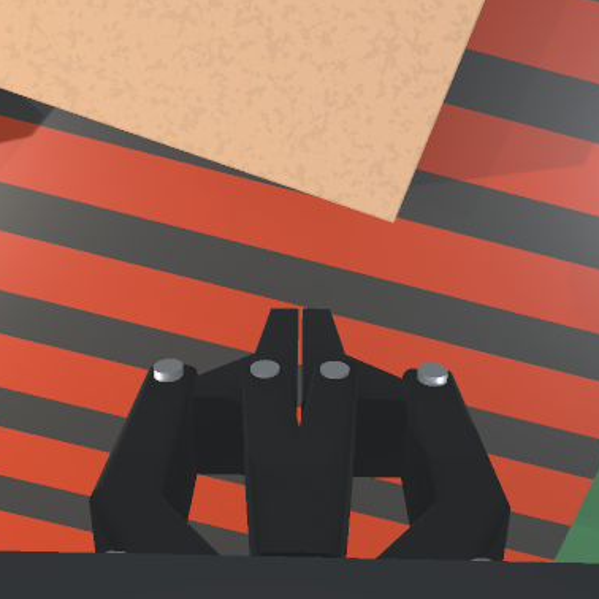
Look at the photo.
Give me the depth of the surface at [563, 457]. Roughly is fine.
roughly 314 millimeters

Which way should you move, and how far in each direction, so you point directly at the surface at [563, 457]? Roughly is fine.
right 127 millimeters and down 139 millimeters

